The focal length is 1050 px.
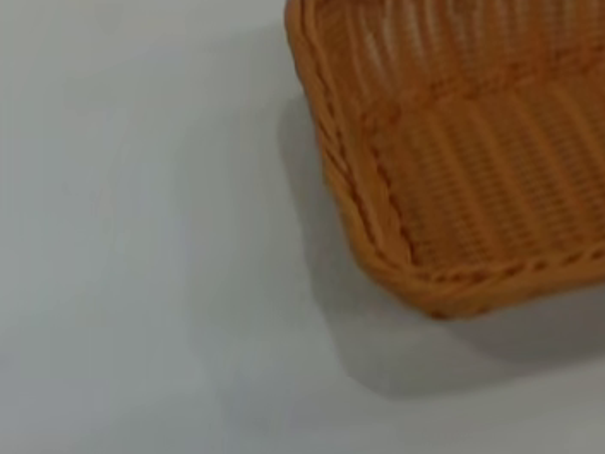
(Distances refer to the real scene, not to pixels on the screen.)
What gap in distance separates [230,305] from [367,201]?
0.381ft

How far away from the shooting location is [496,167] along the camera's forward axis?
1.814 ft

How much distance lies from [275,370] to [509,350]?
11.5cm

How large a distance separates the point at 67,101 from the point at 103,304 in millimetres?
139

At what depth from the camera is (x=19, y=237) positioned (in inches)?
22.18

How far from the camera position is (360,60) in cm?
55.9

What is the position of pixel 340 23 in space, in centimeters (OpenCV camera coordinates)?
(1.9, -10.2, 53.9)

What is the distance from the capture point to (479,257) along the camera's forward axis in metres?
0.521

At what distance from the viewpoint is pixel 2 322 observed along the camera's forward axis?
21.06 inches

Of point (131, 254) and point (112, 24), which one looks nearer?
point (131, 254)

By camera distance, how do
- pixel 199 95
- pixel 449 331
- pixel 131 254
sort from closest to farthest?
pixel 449 331 < pixel 131 254 < pixel 199 95

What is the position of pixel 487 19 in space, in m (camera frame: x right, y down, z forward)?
(0.098, -0.109, 0.567)

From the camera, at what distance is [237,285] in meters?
0.539

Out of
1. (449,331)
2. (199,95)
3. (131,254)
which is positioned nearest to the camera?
(449,331)

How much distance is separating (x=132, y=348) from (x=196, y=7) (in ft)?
0.762

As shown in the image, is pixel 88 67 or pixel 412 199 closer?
pixel 412 199

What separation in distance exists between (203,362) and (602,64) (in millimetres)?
275

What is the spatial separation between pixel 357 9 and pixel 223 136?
0.107 metres

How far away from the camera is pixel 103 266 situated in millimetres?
551

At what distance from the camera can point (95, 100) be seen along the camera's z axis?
0.614 meters

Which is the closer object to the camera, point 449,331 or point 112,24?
point 449,331

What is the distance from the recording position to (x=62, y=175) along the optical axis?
1.920 ft

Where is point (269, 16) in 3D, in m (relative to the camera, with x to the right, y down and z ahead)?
(-0.019, -0.126, 0.642)
